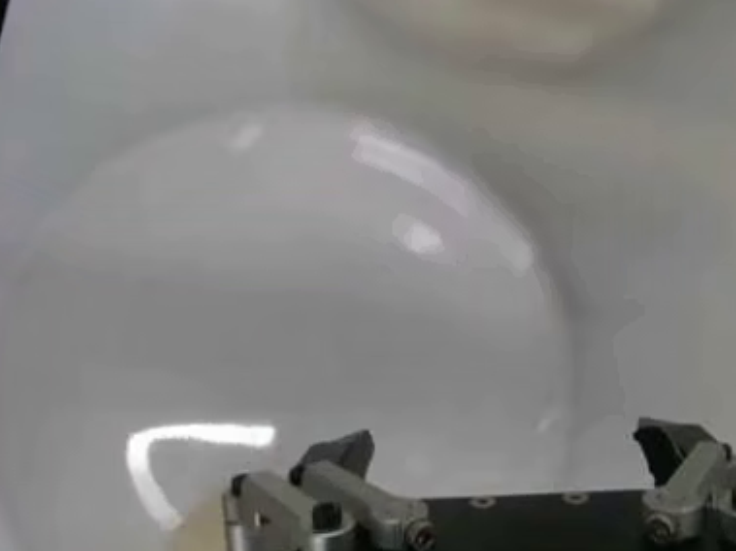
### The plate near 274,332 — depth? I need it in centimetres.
38.3 cm

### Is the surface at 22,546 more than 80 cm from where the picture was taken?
No

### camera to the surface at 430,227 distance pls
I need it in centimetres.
38.5 cm

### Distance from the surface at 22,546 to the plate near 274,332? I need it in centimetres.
17.1 cm

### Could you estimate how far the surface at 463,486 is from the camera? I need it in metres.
0.378 m

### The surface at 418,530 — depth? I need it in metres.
0.145 m

